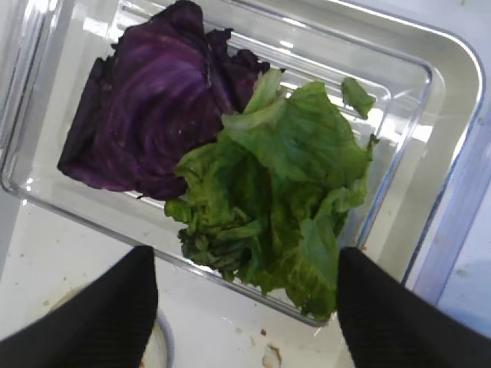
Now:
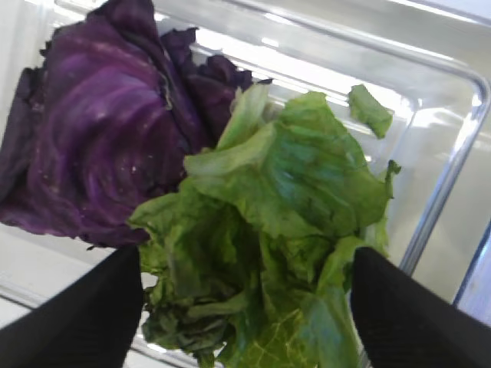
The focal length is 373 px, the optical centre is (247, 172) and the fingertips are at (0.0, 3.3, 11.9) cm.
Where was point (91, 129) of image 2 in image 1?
[151, 100]
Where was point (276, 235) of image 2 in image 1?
[283, 176]
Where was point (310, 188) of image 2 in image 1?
[310, 153]
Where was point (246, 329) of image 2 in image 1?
[258, 254]
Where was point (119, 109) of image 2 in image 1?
[173, 85]
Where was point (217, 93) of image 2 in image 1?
[244, 77]
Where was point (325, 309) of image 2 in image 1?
[318, 236]
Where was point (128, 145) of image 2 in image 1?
[177, 113]
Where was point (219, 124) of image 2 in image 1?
[244, 100]
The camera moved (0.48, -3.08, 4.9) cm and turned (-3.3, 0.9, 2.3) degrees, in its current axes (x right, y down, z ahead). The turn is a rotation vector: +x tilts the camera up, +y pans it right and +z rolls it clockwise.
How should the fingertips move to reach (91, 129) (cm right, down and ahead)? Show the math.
In image 1: (151, 100)
Lens distortion: small
With the camera's turn undone = (151, 100) rotated by (3.3, -0.9, -2.3) degrees = (140, 81)
Shift in x = 140 - 91 = 49 px
Pixels from centre = 140 - 247 = -107 px
Depth = (focal length * move right - pixels from centre * move ahead) / shift = (373 * 0.48 - (-107) * 4.9) / 49 = (179.04 - (-524.3)) / 49 = 703.34 / 49 = 14.4 cm
Right of the camera = (x - centre x) * depth / focal length = (91 - 247) * 14.4 / 373 = -6.0 cm
Down from the camera = (y - centre y) * depth / focal length = (129 - 172) * 14.4 / 373 = -1.7 cm
From the fingertips = (right, down, depth) - fingertips = (-6.0, -1.7, 14.4) - (0.0, 3.3, 11.9) = (-6.0, -5.0, 2.5) cm
Between the fingers? no
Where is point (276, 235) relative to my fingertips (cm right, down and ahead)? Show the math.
In image 1: (283, 176)
Lens distortion: small
With the camera's turn undone = (283, 176) rotated by (3.3, -0.9, -2.3) degrees = (277, 153)
Shift in y = 153 - 235 = -82 px
Pixels from centre = 153 - 172 = -19 px
Depth = (focal length * move down - pixels from centre * move ahead) / shift = (373 * (-3.08) - (-19) * 4.9) / (-82) = (-1148.84 - (-93.1)) / (-82) = -1055.74 / (-82) = 12.9 cm
Right of the camera = (x - centre x) * depth / focal length = (276 - 247) * 12.9 / 373 = 1.0 cm
Down from the camera = (y - centre y) * depth / focal length = (235 - 172) * 12.9 / 373 = 2.2 cm
From the fingertips = (right, down, depth) - fingertips = (1.0, 2.2, 12.9) - (0.0, 3.3, 11.9) = (1.0, -1.1, 1.0) cm
Between the fingers? maybe
